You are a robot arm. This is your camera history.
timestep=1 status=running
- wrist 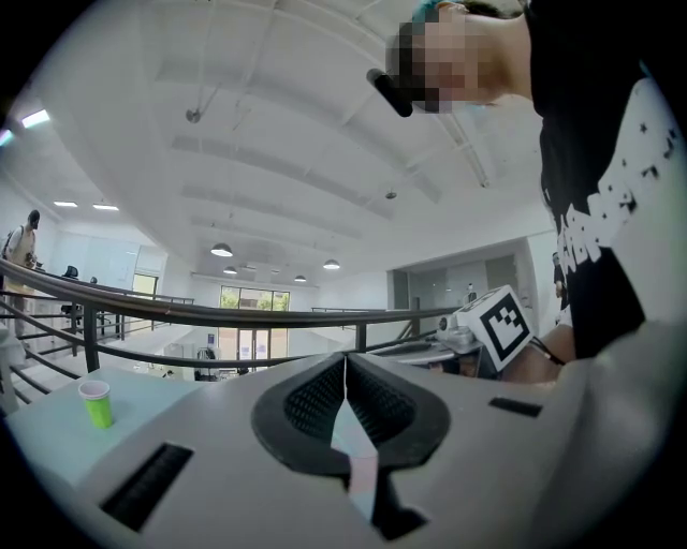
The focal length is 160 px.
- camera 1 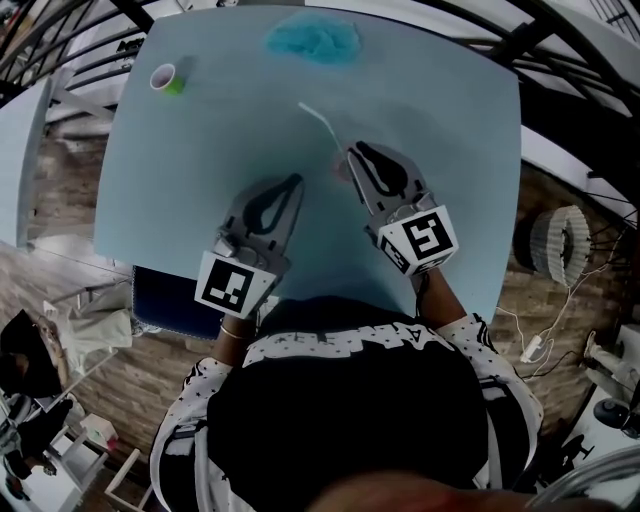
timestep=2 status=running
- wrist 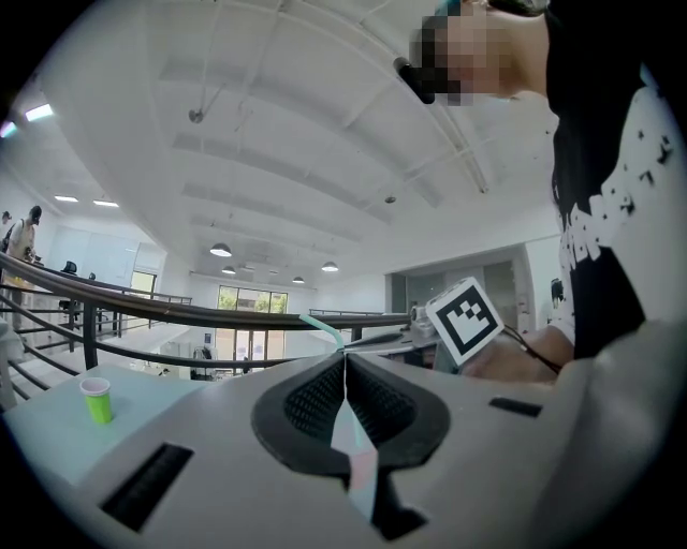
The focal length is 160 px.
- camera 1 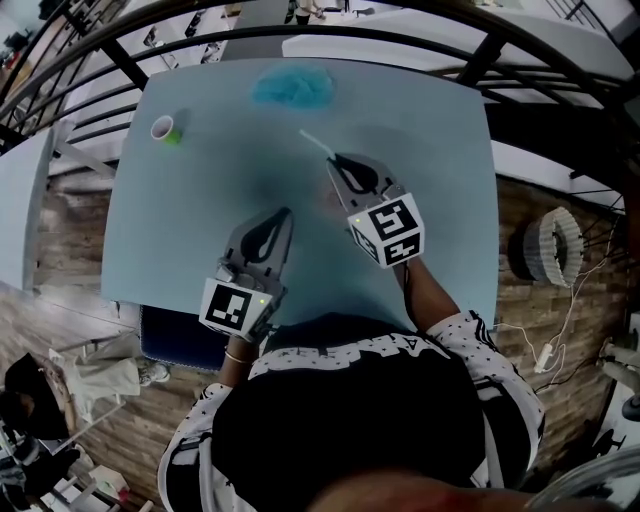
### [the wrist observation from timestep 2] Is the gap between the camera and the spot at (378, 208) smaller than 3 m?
No.

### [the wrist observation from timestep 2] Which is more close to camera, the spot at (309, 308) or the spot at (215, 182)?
spot at (215, 182)

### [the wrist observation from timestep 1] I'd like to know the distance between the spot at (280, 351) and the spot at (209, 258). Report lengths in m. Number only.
5.91

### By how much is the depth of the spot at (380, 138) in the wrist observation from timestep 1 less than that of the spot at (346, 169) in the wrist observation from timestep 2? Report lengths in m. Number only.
0.84

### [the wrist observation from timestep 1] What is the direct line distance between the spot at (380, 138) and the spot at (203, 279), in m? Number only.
8.14

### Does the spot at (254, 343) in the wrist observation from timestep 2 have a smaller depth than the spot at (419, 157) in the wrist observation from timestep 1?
No.

